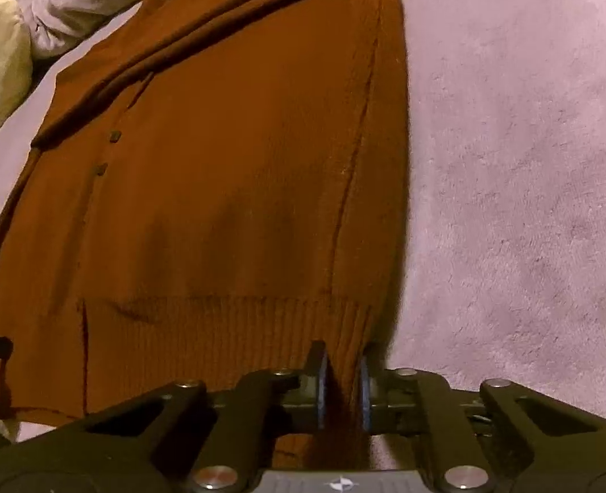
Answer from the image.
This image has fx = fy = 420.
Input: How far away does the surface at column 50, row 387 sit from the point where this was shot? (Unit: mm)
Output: roughly 231 millimetres
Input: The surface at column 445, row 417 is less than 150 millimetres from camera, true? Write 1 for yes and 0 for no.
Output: 1
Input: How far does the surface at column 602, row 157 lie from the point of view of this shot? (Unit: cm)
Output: roughly 12.2 centimetres
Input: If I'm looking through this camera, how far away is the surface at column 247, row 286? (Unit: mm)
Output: roughly 175 millimetres
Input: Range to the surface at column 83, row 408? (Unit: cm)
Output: roughly 20.4 centimetres
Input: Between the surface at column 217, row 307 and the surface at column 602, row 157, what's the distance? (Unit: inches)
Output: roughly 6.6 inches
